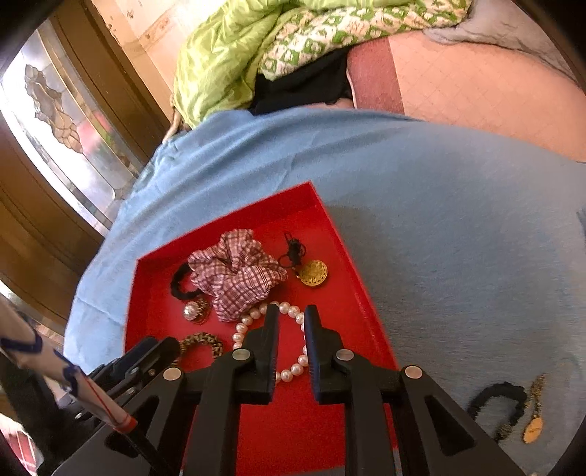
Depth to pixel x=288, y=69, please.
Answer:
Approximately 365 mm.
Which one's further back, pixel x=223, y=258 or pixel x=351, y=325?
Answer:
Pixel x=223, y=258.
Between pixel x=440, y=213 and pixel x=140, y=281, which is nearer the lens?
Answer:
Pixel x=440, y=213.
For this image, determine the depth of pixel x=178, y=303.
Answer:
Approximately 224 mm.
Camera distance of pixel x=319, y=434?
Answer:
Approximately 120 mm.
